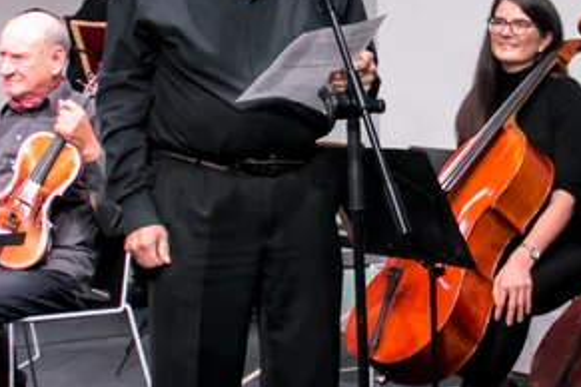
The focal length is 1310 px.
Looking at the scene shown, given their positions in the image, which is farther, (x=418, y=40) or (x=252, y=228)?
(x=418, y=40)

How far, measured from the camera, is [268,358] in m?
2.83

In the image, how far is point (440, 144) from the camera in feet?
17.1

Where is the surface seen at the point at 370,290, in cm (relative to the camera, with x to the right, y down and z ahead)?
(22, 26, 357)

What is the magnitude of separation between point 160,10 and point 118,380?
2593 millimetres

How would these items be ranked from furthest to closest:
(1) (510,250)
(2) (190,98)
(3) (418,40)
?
(3) (418,40)
(1) (510,250)
(2) (190,98)

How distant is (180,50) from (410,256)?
0.67 m

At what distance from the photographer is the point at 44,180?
148 inches

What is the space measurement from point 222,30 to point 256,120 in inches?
7.9

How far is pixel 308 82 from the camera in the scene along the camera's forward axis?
246cm

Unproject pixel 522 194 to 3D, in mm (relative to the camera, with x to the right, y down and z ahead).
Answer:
(622, 2, 3540)

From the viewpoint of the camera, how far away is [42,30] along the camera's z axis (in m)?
3.95

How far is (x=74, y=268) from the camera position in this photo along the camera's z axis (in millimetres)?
3796

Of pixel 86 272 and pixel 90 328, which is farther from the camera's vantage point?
pixel 90 328

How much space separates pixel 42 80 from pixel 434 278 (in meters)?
1.53

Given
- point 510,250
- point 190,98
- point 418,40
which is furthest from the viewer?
point 418,40

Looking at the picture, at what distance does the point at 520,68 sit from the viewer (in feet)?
12.5

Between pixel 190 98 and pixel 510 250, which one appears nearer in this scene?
pixel 190 98

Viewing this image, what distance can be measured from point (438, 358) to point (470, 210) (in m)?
0.40

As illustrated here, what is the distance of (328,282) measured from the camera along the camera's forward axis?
280cm

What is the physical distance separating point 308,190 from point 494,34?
1.30 metres

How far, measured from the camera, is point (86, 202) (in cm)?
386

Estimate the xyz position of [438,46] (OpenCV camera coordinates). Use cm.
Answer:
(58, -58, 516)
